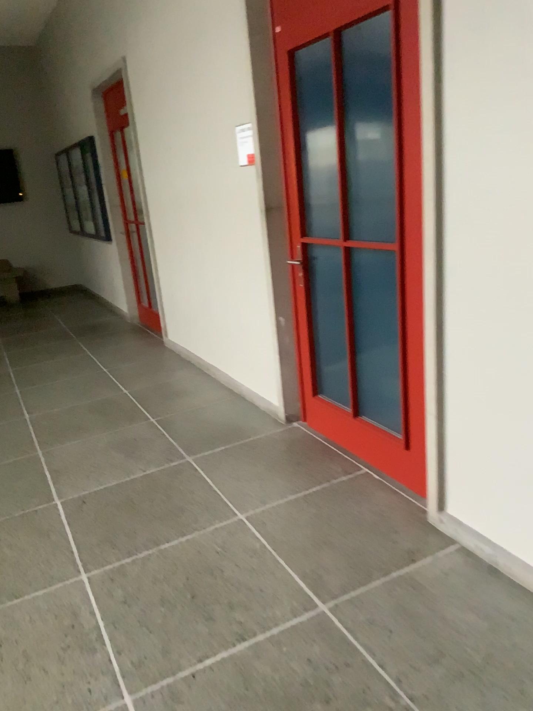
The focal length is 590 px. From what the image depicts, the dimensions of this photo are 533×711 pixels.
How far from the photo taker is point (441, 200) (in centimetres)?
204

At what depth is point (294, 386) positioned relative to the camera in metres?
3.40

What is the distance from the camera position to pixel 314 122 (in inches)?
156

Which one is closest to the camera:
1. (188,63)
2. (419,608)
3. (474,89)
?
(474,89)

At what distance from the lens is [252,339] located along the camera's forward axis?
12.2 ft

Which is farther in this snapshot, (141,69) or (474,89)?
(141,69)

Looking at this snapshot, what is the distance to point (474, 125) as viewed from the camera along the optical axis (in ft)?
6.06

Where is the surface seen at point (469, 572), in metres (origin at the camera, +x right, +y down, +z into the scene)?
(0.74, 0.81, 2.13)

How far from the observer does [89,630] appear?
2.03 metres

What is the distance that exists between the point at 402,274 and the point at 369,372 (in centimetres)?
93

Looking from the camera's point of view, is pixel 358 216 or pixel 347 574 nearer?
pixel 347 574

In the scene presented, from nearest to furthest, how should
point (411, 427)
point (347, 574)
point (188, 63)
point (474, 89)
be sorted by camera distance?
point (474, 89) < point (347, 574) < point (411, 427) < point (188, 63)

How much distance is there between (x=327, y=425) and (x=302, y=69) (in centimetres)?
235

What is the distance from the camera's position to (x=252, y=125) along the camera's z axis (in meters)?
3.12

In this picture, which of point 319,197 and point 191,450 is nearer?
point 191,450

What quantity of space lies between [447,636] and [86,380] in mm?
3487

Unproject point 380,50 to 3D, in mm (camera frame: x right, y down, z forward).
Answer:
(758, -1962, 3875)

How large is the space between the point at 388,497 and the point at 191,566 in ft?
3.02

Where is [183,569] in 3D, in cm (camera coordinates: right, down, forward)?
(-32, 86, 229)

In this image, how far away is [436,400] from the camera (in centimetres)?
229

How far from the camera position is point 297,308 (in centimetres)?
328

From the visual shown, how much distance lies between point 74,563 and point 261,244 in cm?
192

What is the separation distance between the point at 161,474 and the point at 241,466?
0.42 meters
